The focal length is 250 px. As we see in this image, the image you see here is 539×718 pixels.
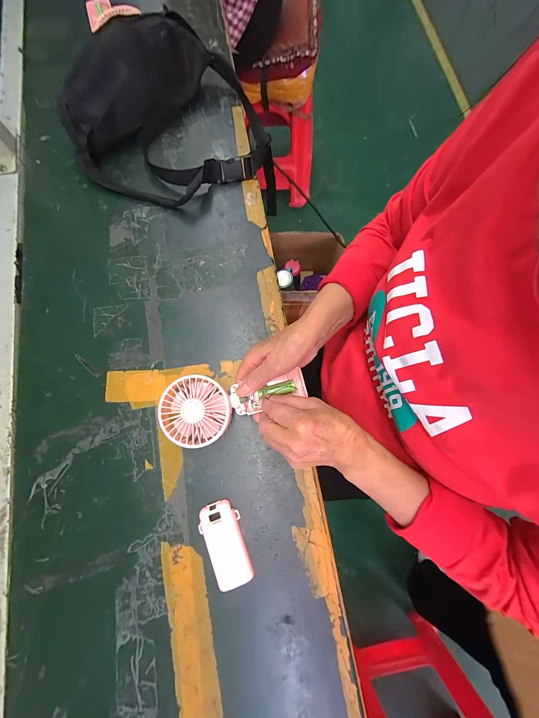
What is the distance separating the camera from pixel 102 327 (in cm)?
37.4

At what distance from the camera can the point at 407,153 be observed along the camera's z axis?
1.33m

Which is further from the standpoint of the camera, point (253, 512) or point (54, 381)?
point (54, 381)

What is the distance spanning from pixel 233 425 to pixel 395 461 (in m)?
0.20

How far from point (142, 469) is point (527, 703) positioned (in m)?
0.73

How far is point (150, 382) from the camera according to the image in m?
0.35

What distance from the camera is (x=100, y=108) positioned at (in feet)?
1.33

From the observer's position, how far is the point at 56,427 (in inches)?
13.17

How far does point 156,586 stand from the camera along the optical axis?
0.29 meters

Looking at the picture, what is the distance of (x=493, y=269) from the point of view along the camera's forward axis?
0.630 ft

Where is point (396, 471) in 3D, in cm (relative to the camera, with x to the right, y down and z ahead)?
(13.0, 11.8, 26.3)

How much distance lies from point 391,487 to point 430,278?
0.21 m

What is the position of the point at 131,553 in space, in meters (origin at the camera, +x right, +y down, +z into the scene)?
(-0.174, 0.246, 0.298)

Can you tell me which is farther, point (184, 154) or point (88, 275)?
point (184, 154)

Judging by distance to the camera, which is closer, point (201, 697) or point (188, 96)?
point (201, 697)

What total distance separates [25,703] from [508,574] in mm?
520

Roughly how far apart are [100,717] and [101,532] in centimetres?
18.7

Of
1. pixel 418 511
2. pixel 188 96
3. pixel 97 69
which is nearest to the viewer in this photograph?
pixel 418 511

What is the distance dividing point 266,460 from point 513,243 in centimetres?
31.0

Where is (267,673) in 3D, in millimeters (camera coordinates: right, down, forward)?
(-4, 358, 268)

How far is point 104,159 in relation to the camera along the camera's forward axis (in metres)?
0.42

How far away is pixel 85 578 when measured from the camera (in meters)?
0.29

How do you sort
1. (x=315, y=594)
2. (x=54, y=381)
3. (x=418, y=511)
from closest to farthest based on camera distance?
(x=418, y=511) < (x=315, y=594) < (x=54, y=381)
